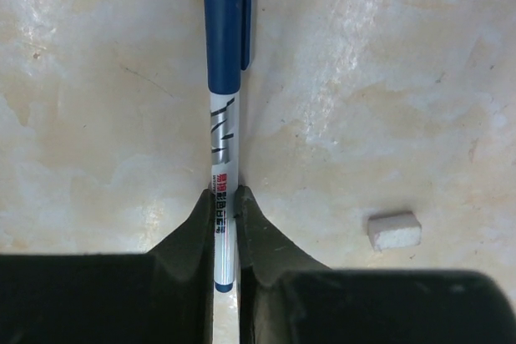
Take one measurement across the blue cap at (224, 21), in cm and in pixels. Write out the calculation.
Actual span ≈ 1.4 cm
Opposite edges: (205, 23), (250, 20)
Apparent span = √((250 - 205)² + (23 - 20)²) = 45 px
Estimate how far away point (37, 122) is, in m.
0.133
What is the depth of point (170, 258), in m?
0.080
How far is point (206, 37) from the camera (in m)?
0.114
